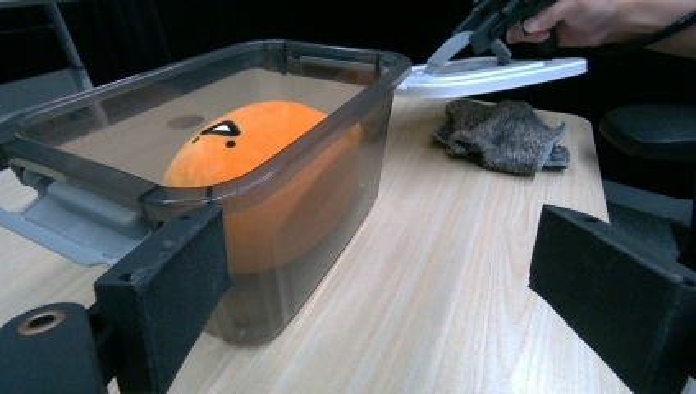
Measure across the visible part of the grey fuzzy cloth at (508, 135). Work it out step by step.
Actual span ≈ 13.1 cm
Edges: (443, 125), (558, 144)
Span in the image = √((558 - 443)² + (144 - 125)²) = 117 px
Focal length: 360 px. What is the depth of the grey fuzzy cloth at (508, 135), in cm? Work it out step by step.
Distance from the camera = focal length · actual span / span in the image = 360 · 13.1 / 117 = 40.3 cm
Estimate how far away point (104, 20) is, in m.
2.011
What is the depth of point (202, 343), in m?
0.223
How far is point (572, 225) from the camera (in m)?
0.073
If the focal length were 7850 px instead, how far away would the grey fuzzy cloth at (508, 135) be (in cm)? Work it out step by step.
Distance from the camera = focal length · actual span / span in the image = 7850 · 13.1 / 117 = 878.9 cm
